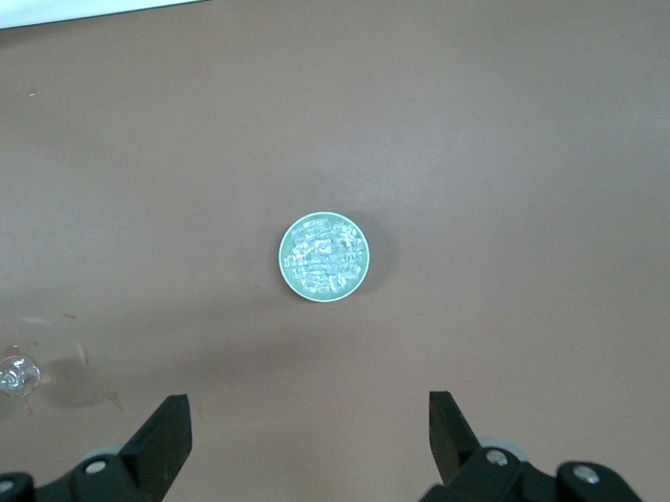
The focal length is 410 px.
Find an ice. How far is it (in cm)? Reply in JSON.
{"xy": [324, 255], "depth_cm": 61.8}
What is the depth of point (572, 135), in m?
0.65
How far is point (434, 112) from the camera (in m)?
0.64
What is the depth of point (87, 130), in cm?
63.5
